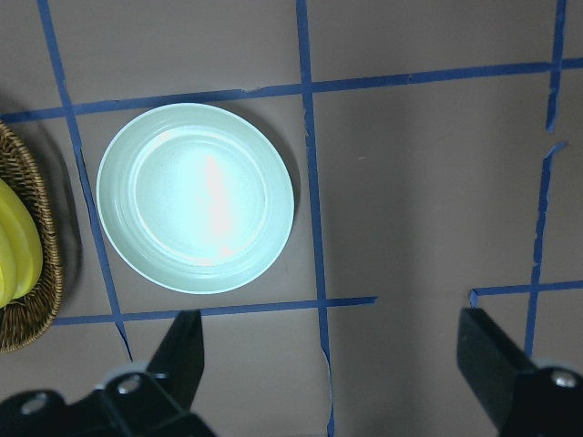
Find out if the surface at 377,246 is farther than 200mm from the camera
Yes
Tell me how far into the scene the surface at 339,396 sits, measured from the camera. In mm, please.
About 528mm
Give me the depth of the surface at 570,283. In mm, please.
About 477mm
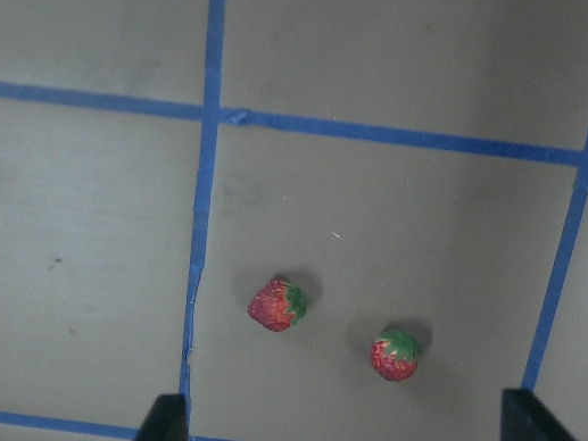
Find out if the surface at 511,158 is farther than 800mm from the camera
No
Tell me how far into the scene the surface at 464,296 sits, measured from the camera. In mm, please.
About 351mm
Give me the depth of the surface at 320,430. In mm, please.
About 381mm
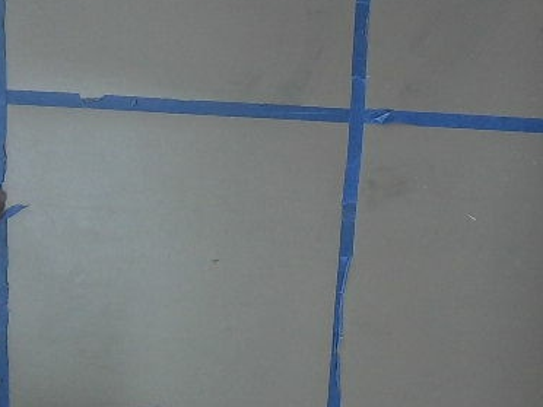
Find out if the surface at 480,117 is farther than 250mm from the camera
Yes
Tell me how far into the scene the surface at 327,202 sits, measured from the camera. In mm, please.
About 476mm
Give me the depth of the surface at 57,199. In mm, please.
About 481mm
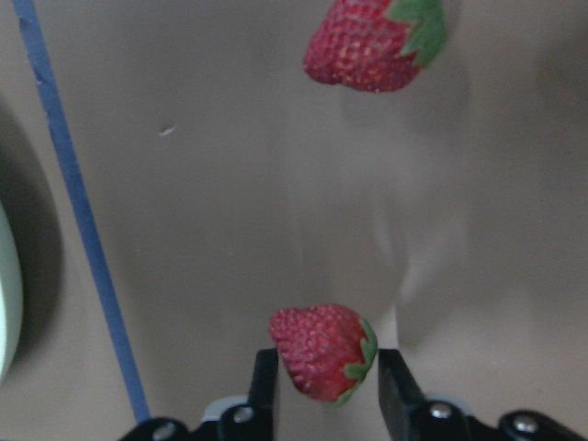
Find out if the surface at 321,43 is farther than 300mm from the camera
No
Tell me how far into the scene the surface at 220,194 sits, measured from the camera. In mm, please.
About 163mm
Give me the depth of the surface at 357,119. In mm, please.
About 142mm
